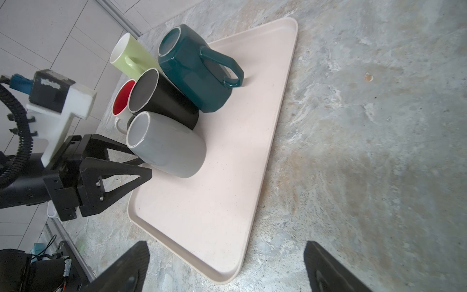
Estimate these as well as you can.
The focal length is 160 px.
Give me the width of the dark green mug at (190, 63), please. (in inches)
3.1 inches
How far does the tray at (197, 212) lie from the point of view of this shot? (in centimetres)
26.2 centimetres
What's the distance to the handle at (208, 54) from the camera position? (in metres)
0.237 metres
